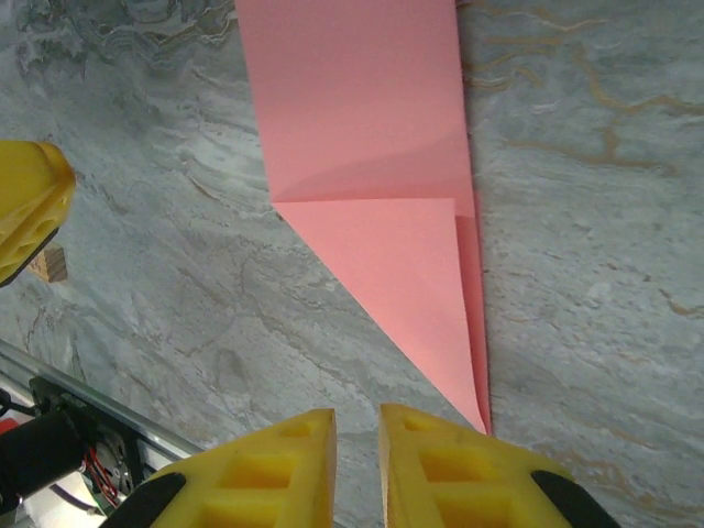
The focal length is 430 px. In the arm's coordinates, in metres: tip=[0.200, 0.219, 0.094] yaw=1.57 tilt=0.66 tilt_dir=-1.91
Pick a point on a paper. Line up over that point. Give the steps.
Paper: at (355, 81)
Going straight down, the gripper lands at: (486, 318)
Gap right in the image ≈ -0.054 m
Gap up in the image ≈ 0.086 m
Image right, in the arm's axes = (cos(yaw), sin(yaw)) = (cos(1.57), sin(1.57)) = (0.001, 1.000)
Image up, in the arm's axes = (-sin(yaw), cos(yaw)) = (-1.000, 0.001)
Move = gap right × image right + gap up × image up = -0.054 × (0.001, 1.000) + 0.086 × (-1.000, 0.001) = (-0.086, -0.054) m
Target = tip + move = (0.200, 0.219) + (-0.086, -0.054) = (0.114, 0.165) m
Distance to move = √((-0.086)² + (-0.054)²) = 0.102 m
Lined up before moving (within 0.02 m)? 0.102 ≥ 0.02, so no
